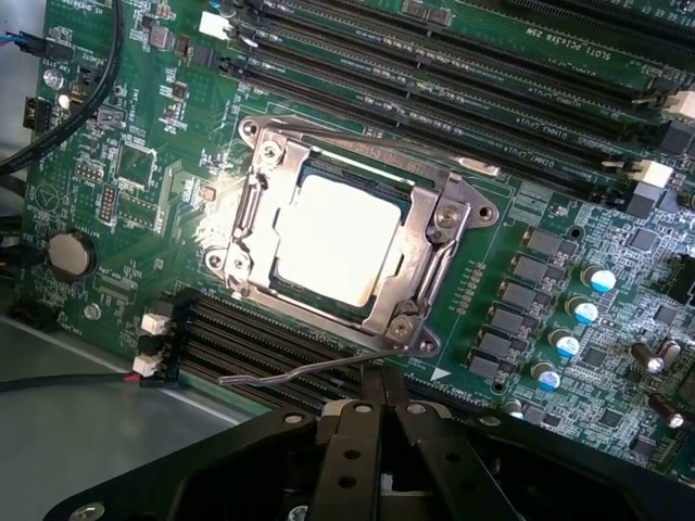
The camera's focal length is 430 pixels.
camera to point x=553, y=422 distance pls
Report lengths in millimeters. 168 mm
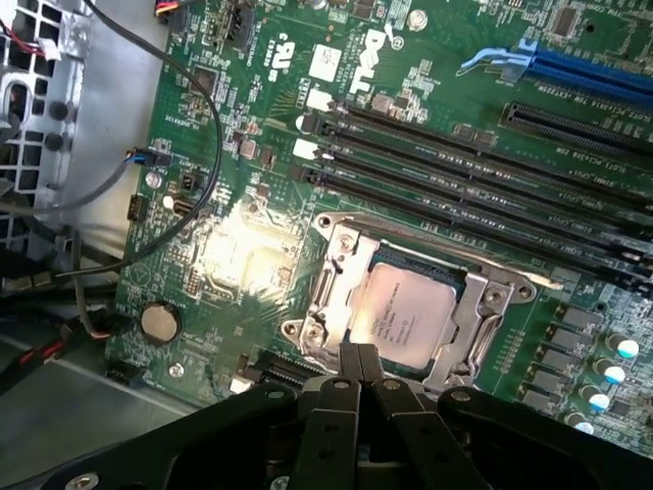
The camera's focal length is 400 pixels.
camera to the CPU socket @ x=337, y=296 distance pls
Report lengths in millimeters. 185 mm
